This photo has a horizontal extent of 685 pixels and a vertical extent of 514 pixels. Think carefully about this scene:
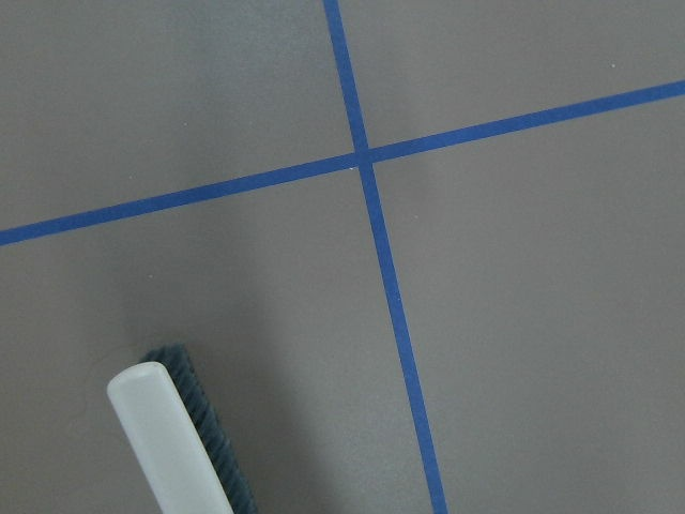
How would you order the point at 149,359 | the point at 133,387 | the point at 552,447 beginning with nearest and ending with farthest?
the point at 133,387
the point at 149,359
the point at 552,447

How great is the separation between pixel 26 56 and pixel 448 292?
1.089 ft

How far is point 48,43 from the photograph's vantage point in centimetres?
33.4

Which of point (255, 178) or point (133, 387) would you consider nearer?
point (133, 387)

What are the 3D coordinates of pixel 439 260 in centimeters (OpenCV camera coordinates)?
(6.7, 0.4, 34.8)

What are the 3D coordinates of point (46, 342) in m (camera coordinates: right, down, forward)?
(-0.206, 0.060, 0.342)

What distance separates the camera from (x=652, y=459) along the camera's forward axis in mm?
357

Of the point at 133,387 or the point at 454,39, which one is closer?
the point at 133,387

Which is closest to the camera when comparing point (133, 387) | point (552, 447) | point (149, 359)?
point (133, 387)

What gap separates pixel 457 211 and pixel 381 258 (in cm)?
6.3

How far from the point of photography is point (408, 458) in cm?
35.2

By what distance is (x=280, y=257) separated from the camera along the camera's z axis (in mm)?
345

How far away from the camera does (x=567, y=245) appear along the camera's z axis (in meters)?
0.350

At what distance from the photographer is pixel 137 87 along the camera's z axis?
338 millimetres

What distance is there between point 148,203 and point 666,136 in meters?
0.366

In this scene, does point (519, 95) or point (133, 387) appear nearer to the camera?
point (133, 387)

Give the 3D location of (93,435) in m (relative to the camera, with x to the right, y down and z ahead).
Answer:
(-0.175, 0.126, 0.346)

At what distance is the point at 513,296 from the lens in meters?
0.350

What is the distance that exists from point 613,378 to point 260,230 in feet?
0.894

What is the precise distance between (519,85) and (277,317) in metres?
0.234

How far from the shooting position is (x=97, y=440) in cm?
34.6

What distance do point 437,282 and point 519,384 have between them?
0.310ft

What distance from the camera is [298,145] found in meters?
0.342
